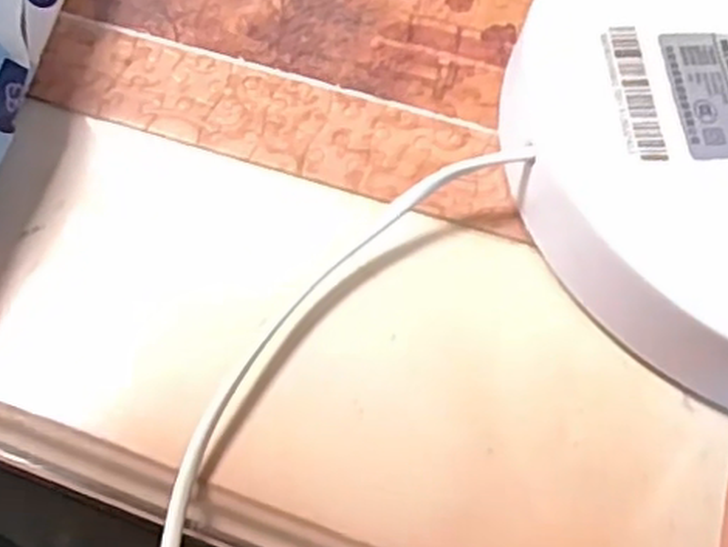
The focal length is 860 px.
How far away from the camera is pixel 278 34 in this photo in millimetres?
329

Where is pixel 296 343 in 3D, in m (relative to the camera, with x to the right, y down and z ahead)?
(-0.022, 0.023, 0.277)

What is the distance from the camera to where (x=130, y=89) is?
1.026ft

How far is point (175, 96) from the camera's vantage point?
313 millimetres

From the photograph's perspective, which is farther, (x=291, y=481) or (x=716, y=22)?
(x=716, y=22)

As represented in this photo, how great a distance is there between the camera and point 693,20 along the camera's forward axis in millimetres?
298

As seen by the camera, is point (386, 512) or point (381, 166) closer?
point (386, 512)

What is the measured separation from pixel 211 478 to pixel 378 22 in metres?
0.185

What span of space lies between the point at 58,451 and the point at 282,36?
0.573ft

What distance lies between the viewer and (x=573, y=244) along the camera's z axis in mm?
274

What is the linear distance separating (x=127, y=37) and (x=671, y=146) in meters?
0.196

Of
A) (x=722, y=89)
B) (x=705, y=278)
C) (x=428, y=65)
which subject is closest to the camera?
(x=705, y=278)

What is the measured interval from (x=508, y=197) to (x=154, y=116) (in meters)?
0.130

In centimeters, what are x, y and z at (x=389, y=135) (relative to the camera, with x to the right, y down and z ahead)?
(0.8, -4.9, 31.1)

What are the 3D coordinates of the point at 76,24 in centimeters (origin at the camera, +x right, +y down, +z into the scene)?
(-11.1, -9.6, 32.1)

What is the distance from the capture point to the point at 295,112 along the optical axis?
314 mm

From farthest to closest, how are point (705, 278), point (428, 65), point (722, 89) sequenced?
point (428, 65), point (722, 89), point (705, 278)

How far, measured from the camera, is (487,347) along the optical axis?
0.281 meters

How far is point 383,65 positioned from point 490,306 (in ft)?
0.334

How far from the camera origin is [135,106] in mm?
310

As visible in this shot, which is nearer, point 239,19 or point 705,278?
point 705,278

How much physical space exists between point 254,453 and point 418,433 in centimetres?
5.1

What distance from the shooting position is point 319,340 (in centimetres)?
27.7
